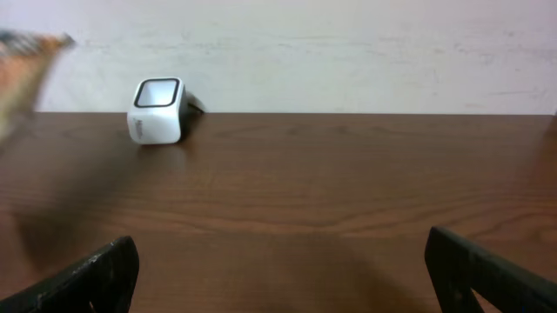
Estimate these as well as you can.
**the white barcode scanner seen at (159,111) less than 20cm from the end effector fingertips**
no

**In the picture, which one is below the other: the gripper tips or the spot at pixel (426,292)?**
the spot at pixel (426,292)

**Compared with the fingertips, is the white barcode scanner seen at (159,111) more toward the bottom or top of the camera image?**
top

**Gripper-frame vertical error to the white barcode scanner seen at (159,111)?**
5.6cm down

